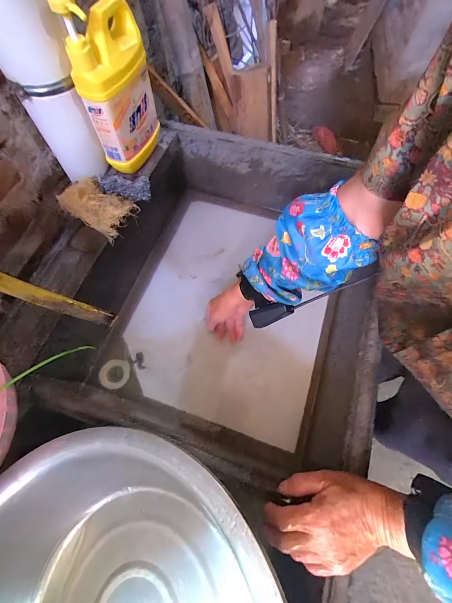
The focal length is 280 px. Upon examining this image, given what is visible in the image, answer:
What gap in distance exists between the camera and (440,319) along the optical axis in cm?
21.5

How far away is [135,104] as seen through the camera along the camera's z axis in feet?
1.527

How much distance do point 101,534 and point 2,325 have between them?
331mm

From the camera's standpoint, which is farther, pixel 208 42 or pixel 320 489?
pixel 208 42

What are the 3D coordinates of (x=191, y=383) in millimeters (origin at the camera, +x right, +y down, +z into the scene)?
(-68, 161, 543)

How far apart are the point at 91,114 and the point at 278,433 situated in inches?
24.29

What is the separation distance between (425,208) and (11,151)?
2.073 ft

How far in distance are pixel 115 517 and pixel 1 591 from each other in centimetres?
12.5

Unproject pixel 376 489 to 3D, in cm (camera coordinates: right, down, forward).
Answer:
(16.2, 20.2, 29.7)

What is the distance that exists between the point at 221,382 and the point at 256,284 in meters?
0.233

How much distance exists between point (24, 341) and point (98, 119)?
0.369 m

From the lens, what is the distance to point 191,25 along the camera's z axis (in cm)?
83.5

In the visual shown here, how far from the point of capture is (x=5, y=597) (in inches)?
11.90

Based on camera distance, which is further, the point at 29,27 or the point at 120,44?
the point at 120,44

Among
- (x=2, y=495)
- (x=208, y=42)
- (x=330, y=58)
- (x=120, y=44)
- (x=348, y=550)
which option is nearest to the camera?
(x=348, y=550)

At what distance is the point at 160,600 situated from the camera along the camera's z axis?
33.5cm

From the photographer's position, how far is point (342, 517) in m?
0.289

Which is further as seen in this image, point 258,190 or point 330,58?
point 330,58

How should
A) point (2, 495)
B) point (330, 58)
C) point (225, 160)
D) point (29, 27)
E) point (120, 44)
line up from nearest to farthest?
point (2, 495)
point (29, 27)
point (120, 44)
point (225, 160)
point (330, 58)

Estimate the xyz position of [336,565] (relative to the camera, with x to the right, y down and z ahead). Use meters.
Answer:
(0.115, 0.276, 0.289)

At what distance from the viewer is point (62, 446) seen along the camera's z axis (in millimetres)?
329

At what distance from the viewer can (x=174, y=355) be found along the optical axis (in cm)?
56.8

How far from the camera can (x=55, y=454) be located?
1.078 ft
